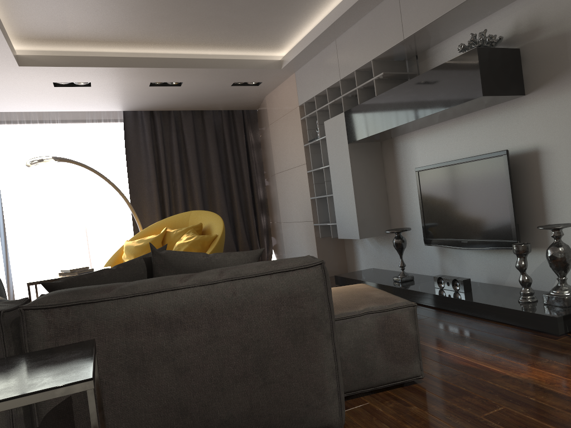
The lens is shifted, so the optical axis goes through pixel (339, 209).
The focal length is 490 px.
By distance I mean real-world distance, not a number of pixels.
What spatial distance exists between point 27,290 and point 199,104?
3.37m

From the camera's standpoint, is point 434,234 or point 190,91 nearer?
point 434,234

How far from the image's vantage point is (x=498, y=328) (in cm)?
302

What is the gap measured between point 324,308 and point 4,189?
6309 millimetres

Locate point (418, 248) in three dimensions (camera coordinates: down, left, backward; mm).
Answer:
(373, -753, -4675)

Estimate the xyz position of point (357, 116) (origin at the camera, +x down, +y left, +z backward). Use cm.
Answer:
(-88, -17, -466)

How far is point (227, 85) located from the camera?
611cm

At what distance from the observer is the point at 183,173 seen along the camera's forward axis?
737 cm

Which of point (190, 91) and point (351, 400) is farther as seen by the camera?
point (190, 91)

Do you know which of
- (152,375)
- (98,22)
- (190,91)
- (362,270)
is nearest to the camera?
(152,375)

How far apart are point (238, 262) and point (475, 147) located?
2393mm

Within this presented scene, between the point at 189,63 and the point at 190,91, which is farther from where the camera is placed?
the point at 190,91

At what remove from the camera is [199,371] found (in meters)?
1.68

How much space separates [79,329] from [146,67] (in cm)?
405

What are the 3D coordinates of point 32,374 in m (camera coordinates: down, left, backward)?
(0.40, 0.75, -1.20)

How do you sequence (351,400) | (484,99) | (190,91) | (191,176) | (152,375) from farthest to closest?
(191,176)
(190,91)
(484,99)
(351,400)
(152,375)

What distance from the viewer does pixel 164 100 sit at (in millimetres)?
6440

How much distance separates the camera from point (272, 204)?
7482 millimetres

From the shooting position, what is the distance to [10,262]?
6.43m

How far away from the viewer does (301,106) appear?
5910 mm

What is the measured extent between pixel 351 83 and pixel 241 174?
3.39 metres

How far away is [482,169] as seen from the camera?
11.8 ft

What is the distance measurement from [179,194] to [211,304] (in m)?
5.85
